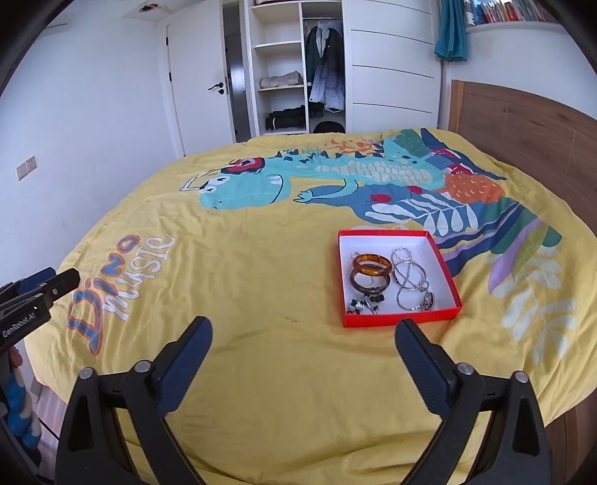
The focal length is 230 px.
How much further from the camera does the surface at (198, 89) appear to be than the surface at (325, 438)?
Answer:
1.35 m
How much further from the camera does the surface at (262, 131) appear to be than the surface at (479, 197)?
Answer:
1.09 m
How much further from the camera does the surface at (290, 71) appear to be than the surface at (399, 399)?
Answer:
1.34 m
